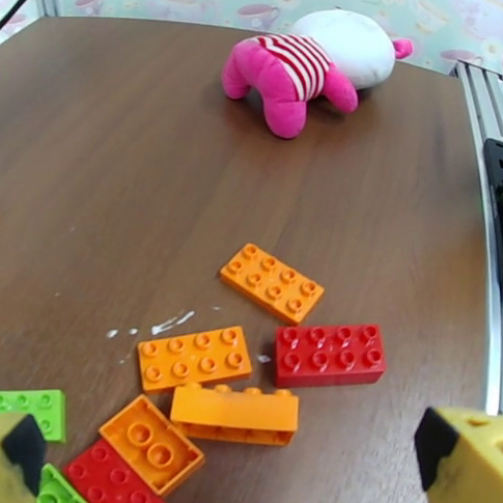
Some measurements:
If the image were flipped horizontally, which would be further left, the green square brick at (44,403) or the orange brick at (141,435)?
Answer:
the orange brick
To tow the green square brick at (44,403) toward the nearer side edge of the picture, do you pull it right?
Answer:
no
